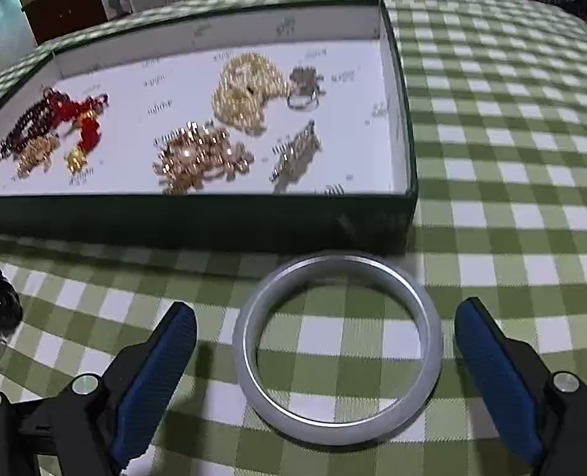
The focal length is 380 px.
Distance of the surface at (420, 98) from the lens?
20.8 cm.
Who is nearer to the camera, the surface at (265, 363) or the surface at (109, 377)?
The surface at (109, 377).
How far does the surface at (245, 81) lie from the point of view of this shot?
23.0 cm.
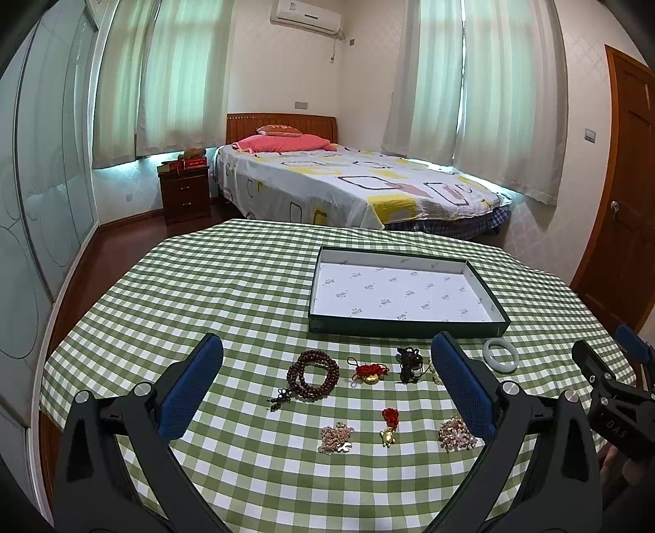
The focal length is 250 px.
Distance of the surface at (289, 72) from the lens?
221.1 cm.
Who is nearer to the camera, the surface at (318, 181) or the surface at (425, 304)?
The surface at (425, 304).
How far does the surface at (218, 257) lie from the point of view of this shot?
52.0 cm.
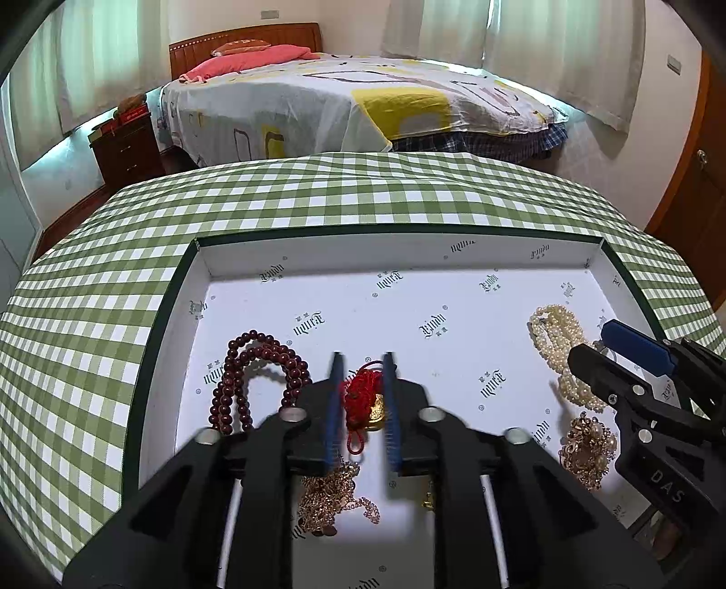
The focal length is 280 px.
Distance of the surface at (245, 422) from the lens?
11.5 cm.
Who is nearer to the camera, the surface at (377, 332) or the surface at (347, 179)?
The surface at (377, 332).
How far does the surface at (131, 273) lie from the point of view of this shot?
18.1 cm.
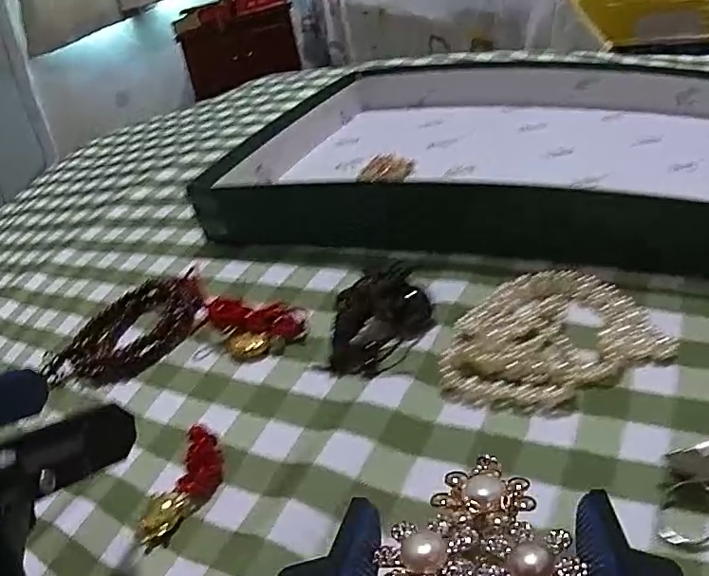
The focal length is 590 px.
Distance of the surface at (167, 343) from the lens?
25.0 cm.
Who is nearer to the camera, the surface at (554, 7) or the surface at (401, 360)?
The surface at (401, 360).
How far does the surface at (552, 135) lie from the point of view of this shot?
34.8 cm.
